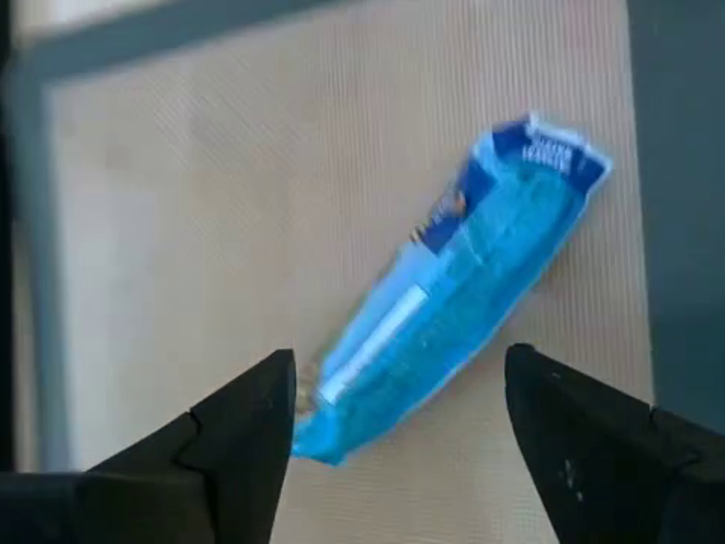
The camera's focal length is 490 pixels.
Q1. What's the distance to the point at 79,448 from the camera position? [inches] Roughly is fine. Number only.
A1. 9

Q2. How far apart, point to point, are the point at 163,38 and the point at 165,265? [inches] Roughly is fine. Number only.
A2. 4

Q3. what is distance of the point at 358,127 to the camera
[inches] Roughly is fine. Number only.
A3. 7

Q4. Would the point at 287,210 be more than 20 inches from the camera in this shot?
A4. No

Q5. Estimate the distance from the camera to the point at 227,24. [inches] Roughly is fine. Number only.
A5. 8

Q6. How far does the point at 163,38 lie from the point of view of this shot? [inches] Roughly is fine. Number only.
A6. 8

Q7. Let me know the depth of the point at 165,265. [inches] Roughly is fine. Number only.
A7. 8

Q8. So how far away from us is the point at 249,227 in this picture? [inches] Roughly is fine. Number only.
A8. 8

